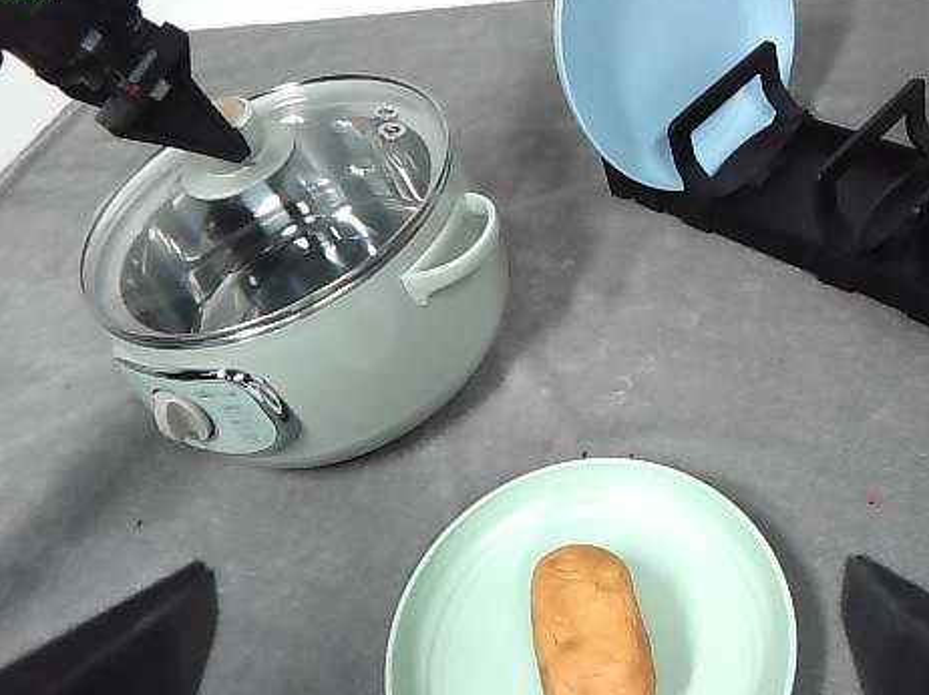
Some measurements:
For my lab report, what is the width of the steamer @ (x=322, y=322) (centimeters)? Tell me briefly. The width across the steamer @ (x=322, y=322) works out to 21.9 centimeters.
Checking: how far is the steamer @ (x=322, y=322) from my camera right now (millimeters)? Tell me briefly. The steamer @ (x=322, y=322) appears at a camera distance of 477 millimeters.
